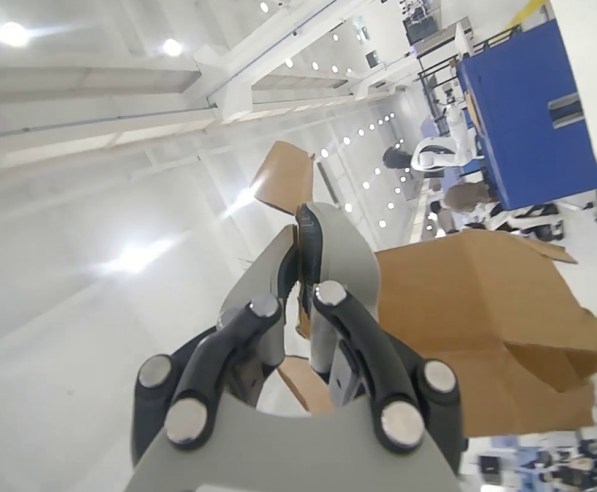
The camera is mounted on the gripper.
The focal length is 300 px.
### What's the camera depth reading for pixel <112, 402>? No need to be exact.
I'd say 3.2 m.

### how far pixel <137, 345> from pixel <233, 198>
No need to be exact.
About 2.6 m apart.

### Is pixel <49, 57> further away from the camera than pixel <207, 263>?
No.

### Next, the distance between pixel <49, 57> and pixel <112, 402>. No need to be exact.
Estimated: 3.9 m.

